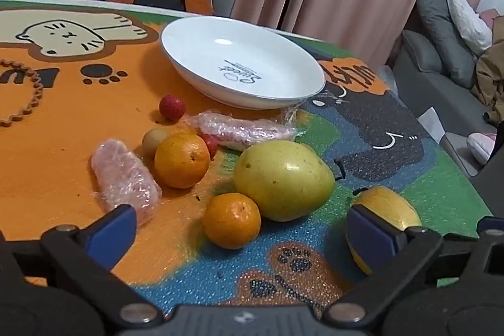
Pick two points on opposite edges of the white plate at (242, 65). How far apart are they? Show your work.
Physical size ≈ 19.5 cm
Edges: (160, 41), (322, 88)
Size in the image = √((322 - 160)² + (88 - 41)²) = 169 px
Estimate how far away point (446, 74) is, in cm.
191.5
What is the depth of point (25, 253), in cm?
8.1
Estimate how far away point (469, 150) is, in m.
1.13
